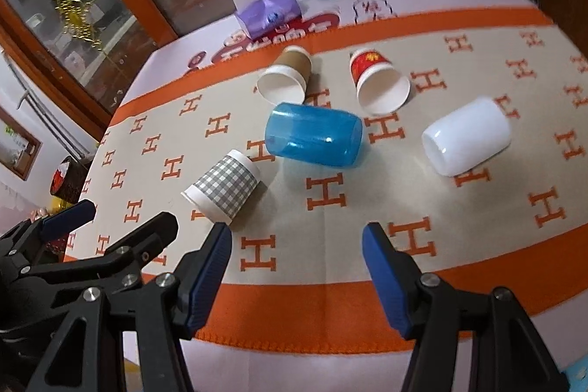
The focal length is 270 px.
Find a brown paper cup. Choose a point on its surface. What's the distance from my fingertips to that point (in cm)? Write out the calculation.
Where the fingertips would meet: at (298, 230), depth ≈ 12.9 cm
Brown paper cup: at (282, 82), depth ≈ 37.9 cm
Forward = object depth - fingertip depth = 37.9 - 12.9 = 25.0 cm
Right of the fingertips ≈ -2.2 cm
Down from the fingertips ≈ -14.5 cm
Distance = √(forward² + right² + down²) = √(25.0² + (-2.2)² + (-14.5)²) = 29.0 cm
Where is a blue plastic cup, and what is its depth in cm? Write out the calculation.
Pixel: (318, 135)
Edge pixels: (266, 126), (360, 142)
Apparent size = √((360 - 266)² + (142 - 126)²) = 95 px
True size ≈ 11.2 cm
Depth = focal length · true size / apparent size = 270 · 11.2 / 95 = 31.8 cm
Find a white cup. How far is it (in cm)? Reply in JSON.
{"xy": [459, 141], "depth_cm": 23.2}
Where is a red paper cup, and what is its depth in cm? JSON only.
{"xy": [381, 86], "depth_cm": 31.8}
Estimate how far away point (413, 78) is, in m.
0.36
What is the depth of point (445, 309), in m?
0.06
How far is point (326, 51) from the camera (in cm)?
45.6
